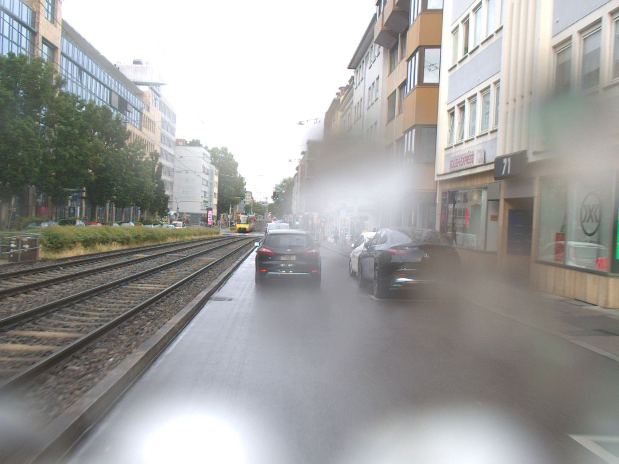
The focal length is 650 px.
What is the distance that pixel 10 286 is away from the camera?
15.2 meters

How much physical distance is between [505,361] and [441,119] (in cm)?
1926

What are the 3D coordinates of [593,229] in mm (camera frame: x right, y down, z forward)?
(6331, -43, 14658)

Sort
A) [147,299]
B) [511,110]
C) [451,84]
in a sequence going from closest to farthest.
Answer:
1. [147,299]
2. [511,110]
3. [451,84]

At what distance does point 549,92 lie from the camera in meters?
16.3

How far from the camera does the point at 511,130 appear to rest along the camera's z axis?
18337mm

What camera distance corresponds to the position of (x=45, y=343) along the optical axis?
8.21 metres

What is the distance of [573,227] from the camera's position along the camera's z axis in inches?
584

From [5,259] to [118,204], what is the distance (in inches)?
1911

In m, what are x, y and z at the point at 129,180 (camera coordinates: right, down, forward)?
(-19.38, -5.26, 69.16)

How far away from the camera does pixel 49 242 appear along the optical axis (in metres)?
24.5

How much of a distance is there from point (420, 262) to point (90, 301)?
6.98 m

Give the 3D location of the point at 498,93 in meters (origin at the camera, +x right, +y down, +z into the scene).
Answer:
(5.89, -4.12, 20.42)

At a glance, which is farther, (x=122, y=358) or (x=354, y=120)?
(x=354, y=120)

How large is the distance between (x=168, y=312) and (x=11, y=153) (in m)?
31.7

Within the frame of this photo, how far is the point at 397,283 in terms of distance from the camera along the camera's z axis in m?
14.3

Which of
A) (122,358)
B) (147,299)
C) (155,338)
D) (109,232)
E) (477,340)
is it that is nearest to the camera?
(122,358)

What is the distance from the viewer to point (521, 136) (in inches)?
697

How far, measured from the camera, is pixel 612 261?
42.1ft

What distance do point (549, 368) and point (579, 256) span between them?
25.6 ft

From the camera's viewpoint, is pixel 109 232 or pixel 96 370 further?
pixel 109 232

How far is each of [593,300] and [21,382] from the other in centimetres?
1145
